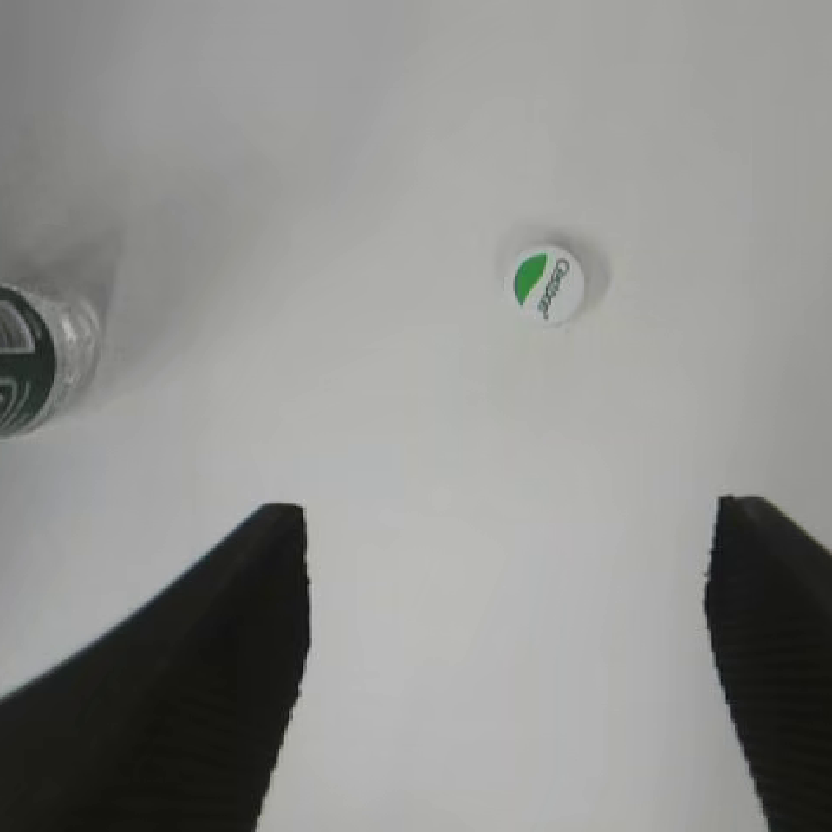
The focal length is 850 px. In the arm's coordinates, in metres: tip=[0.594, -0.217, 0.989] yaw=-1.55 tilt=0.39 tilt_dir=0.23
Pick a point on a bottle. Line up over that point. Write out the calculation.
Bottle: at (26, 338)
Where the gripper would land: (547, 426)
Gap right in the picture ≈ -0.177 m
Gap up in the picture ≈ 0.035 m
Picture right, in the arm's axes = (cos(yaw), sin(yaw)) = (cos(-1.55), sin(-1.55)) = (0.021, -1.000)
Picture up, in the arm's axes = (-sin(yaw), cos(yaw)) = (1.000, 0.021)
Move = gap right × picture right + gap up × picture up = -0.177 × (0.021, -1.000) + 0.035 × (1.000, 0.021) = (0.031, 0.178) m
New position = tip + move = (0.594, -0.217) + (0.031, 0.178) = (0.625, -0.039) m
Distance to move = √(0.031² + 0.178²) = 0.181 m
Lined up to begin with (within 0.02 m)? 0.181 ≥ 0.02, so no
